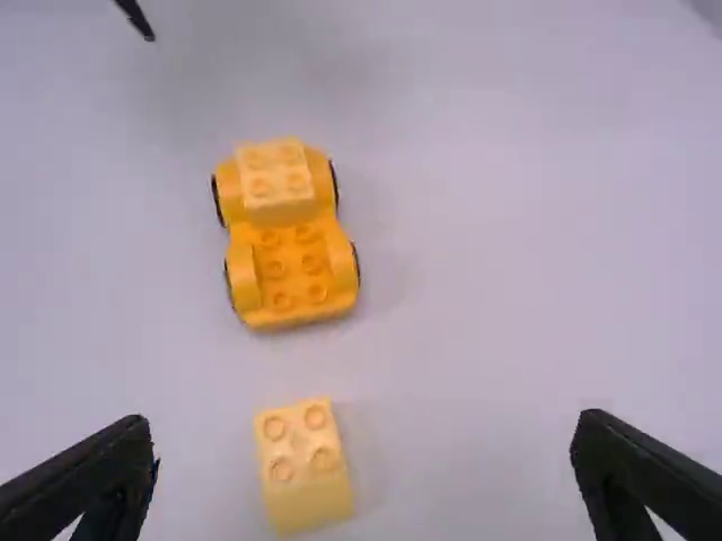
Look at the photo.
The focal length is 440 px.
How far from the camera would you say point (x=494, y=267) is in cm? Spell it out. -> Twenty-three centimetres
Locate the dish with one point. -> No dish in view
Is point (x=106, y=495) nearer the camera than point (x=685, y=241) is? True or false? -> True
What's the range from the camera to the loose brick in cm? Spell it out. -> Seventeen centimetres
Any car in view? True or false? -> True
